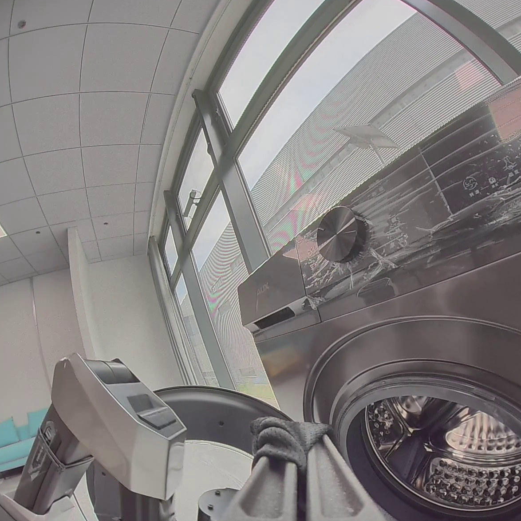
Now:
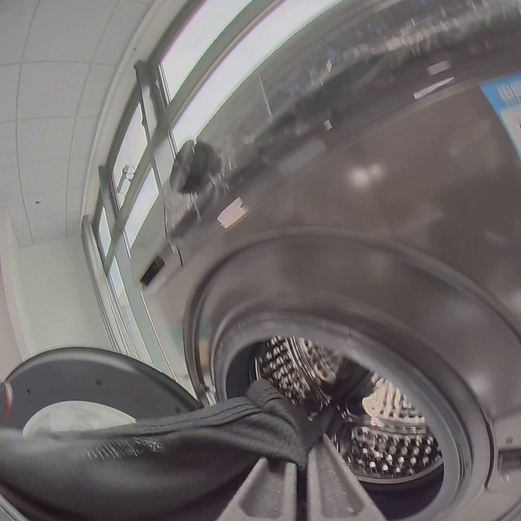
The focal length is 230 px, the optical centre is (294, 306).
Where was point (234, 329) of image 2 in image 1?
[369, 384]
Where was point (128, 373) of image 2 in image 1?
[248, 413]
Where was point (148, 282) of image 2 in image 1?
[265, 326]
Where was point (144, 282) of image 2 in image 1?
[260, 325]
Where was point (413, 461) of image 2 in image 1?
[500, 492]
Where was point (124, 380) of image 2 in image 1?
[245, 420]
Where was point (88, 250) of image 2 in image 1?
[154, 267]
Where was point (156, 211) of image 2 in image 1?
[284, 263]
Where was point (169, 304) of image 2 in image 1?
[292, 350]
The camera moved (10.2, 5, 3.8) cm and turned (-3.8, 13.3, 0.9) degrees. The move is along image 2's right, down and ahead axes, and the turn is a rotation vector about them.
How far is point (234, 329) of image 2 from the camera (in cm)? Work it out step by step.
In image 1: (369, 384)
Lens distortion: too large to triangulate
Depth ≈ 25.4 cm
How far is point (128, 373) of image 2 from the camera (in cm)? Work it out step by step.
In image 1: (248, 413)
Lens distortion: too large to triangulate
Depth ≈ 29.3 cm
